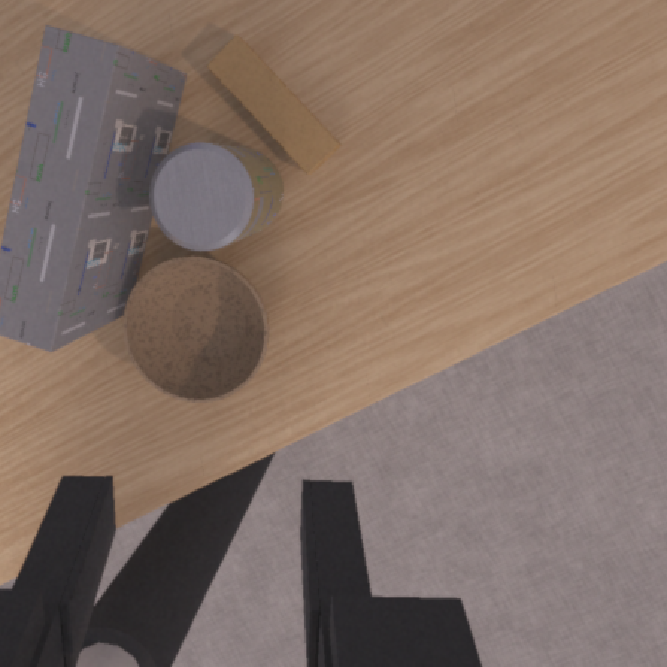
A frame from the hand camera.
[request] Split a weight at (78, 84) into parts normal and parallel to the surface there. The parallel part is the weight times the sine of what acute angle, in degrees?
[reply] 0
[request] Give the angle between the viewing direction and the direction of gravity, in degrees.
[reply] 13
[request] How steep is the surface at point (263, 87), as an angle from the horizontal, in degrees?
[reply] 0
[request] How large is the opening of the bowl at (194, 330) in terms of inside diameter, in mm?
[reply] 105
